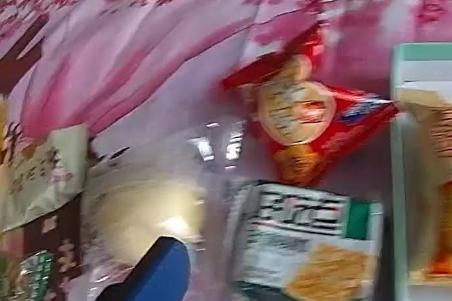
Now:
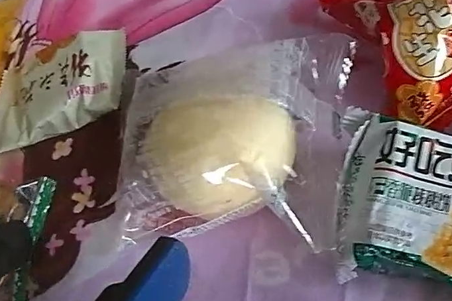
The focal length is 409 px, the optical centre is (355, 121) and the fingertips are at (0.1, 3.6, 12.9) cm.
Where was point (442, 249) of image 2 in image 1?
[301, 282]
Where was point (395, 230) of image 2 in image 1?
[265, 270]
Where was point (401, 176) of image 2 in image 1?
[269, 227]
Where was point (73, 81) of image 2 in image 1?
[49, 172]
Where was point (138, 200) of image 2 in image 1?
[97, 259]
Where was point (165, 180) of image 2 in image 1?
[108, 244]
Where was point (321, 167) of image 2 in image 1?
[214, 225]
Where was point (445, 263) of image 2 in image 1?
[306, 293]
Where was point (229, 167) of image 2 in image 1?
[145, 232]
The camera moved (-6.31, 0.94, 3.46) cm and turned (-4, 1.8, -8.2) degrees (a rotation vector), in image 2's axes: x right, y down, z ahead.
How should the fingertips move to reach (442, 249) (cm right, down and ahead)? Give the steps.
Match in image 1: (301, 282)
Lens distortion: noticeable, but triangulation still works here
Without the rotation = (301, 282) rotated by (4, -1.8, 8.2) degrees = (269, 241)
Shift in x = 269 - 442 = -173 px
Pixels from centre = 269 - 355 = -86 px
Depth = (focal length * move right - pixels from centre * move ahead) / shift = (409 * (-6.31) - (-86) * 3.46) / (-173) = (-2580.79 - (-297.56)) / (-173) = -2283.23 / (-173) = 13.2 cm
Right of the camera ~ 3.0 cm
Down from the camera ~ 4.4 cm
Offset = (right, down, depth) - fingertips = (3.0, 4.4, 13.2) - (0.1, 3.6, 12.9) = (2.9, 0.8, 0.3) cm
Between the fingers? maybe
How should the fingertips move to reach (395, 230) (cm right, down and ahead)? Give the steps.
Match in image 1: (265, 270)
Lens distortion: noticeable, but triangulation still works here
Without the rotation = (265, 270) rotated by (4, -1.8, 8.2) degrees = (235, 225)
Shift in x = 235 - 395 = -160 px
Pixels from centre = 235 - 355 = -120 px
Depth = (focal length * move right - pixels from centre * move ahead) / shift = (409 * (-6.31) - (-120) * 3.46) / (-160) = (-2580.79 - (-415.2)) / (-160) = -2165.59 / (-160) = 13.5 cm
Right of the camera = (x - centre x) * depth / focal length = (395 - 355) * 13.5 / 409 = 1.3 cm
Down from the camera = (y - centre y) * depth / focal length = (230 - 121) * 13.5 / 409 = 3.6 cm
Offset = (right, down, depth) - fingertips = (1.3, 3.6, 13.5) - (0.1, 3.6, 12.9) = (1.2, 0.0, 0.6) cm
Between the fingers? maybe
